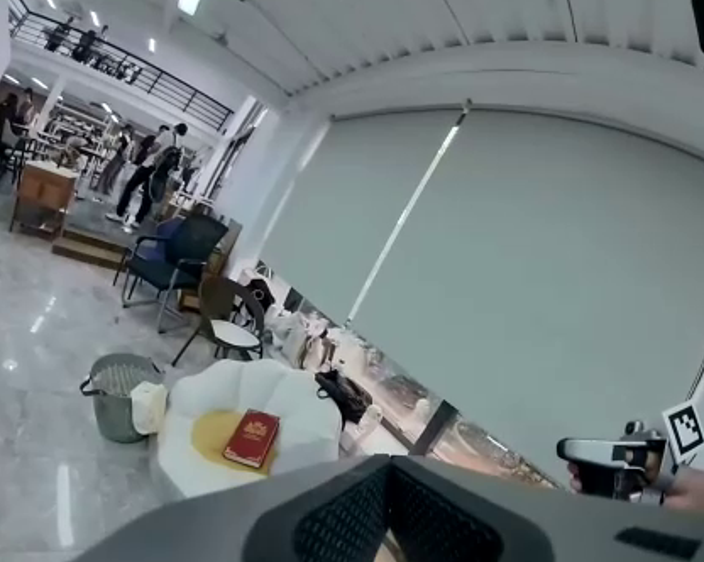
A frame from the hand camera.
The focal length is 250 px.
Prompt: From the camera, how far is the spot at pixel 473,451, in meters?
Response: 1.21 meters

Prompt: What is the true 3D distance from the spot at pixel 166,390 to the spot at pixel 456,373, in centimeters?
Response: 139 centimeters

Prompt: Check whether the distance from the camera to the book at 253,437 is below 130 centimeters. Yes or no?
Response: yes

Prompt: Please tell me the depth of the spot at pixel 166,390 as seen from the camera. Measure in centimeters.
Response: 101 centimeters

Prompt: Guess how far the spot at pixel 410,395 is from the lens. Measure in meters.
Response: 1.72 meters

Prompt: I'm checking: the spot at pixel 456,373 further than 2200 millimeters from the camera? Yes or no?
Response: no

